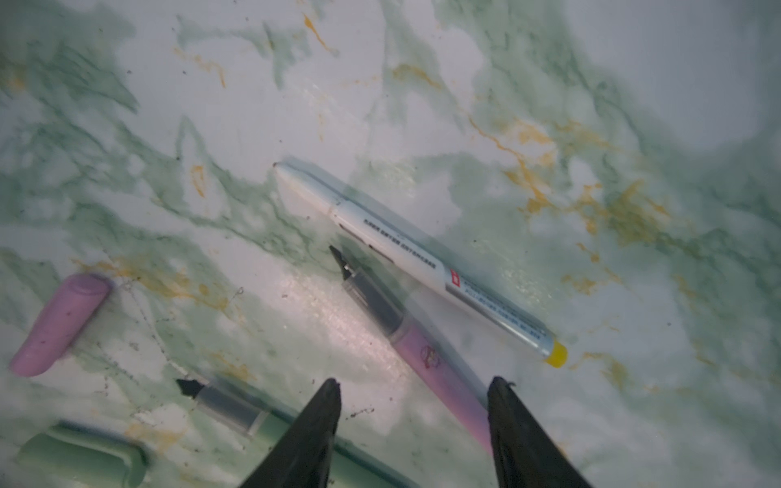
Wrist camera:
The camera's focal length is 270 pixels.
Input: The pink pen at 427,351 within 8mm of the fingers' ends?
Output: no
